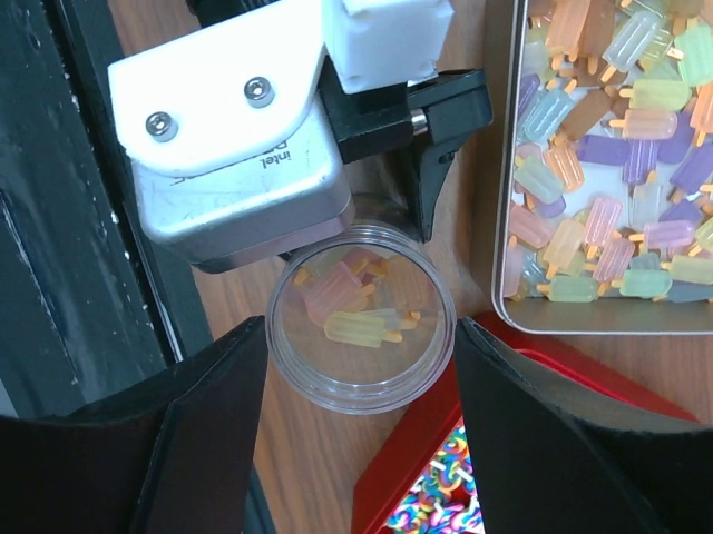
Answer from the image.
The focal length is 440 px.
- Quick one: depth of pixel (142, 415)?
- The range from the camera to pixel (142, 415) is 68 millimetres.
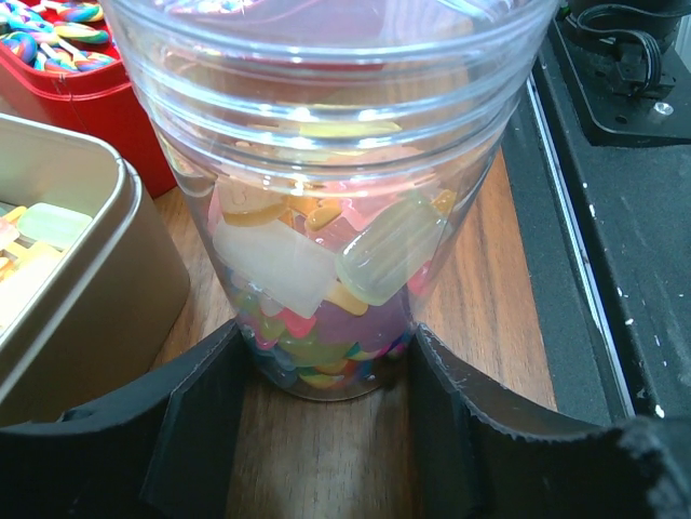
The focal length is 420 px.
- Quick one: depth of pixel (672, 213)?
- The range from the camera to pixel (672, 213) is 193 millimetres.
